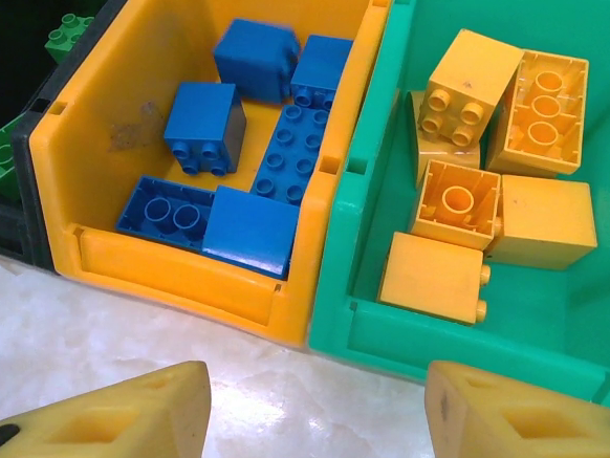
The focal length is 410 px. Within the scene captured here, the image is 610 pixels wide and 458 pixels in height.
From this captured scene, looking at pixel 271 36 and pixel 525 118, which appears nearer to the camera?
pixel 525 118

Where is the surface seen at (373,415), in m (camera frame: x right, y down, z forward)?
(0.030, 0.083, 0.182)

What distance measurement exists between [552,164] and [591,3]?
0.072 metres

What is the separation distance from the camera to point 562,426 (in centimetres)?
6.7

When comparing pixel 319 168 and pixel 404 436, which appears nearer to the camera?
pixel 319 168

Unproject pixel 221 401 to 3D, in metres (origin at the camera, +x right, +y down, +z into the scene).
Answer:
(-0.038, 0.080, 0.190)

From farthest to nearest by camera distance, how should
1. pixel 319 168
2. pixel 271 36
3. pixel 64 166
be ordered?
pixel 271 36, pixel 64 166, pixel 319 168

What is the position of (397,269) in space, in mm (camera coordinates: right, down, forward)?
(39, 17, 170)

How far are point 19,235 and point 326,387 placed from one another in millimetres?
157

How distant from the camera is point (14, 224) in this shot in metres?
0.190

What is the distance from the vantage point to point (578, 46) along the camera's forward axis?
0.190 m

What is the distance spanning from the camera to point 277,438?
181mm

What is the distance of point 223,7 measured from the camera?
0.782 feet

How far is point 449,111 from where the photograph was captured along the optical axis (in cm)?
19.0

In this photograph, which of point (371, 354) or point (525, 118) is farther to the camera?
point (525, 118)

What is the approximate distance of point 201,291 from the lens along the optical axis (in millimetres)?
174

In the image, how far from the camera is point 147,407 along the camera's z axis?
2.75 inches

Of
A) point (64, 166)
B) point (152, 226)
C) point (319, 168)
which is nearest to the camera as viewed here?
point (319, 168)

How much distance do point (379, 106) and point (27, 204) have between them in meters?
0.154

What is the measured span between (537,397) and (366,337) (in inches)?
3.46

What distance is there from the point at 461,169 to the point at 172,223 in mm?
139

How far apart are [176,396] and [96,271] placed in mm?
131

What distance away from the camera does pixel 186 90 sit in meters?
0.226
